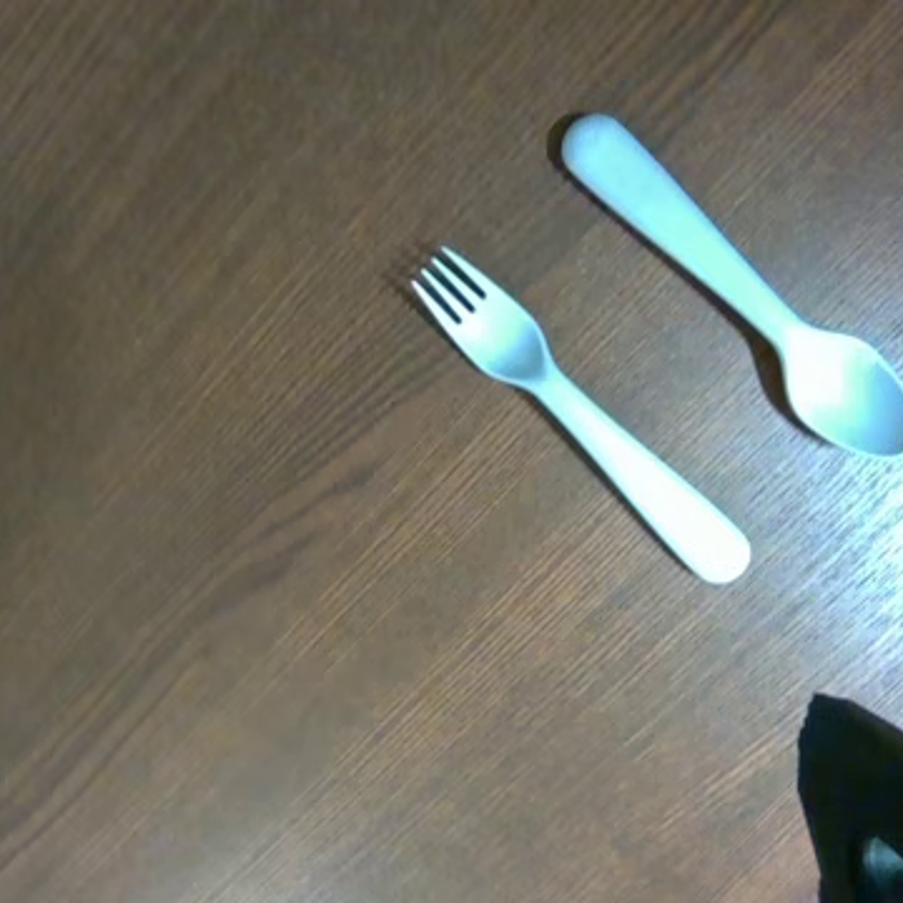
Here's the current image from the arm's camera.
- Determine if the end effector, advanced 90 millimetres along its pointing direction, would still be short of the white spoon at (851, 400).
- Yes
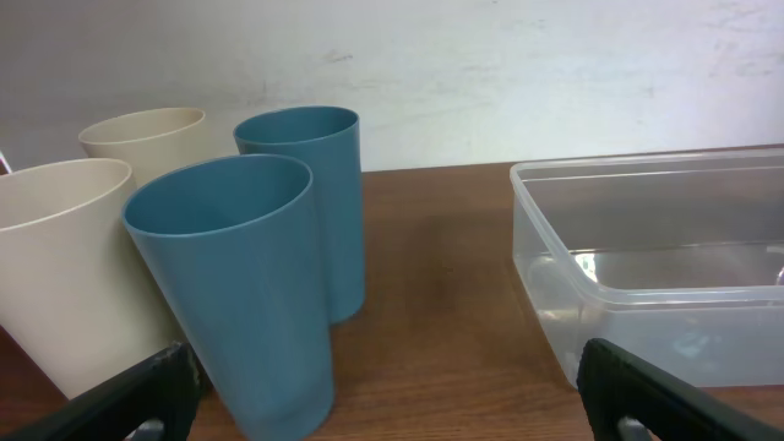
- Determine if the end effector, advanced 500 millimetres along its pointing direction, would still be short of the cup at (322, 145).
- No
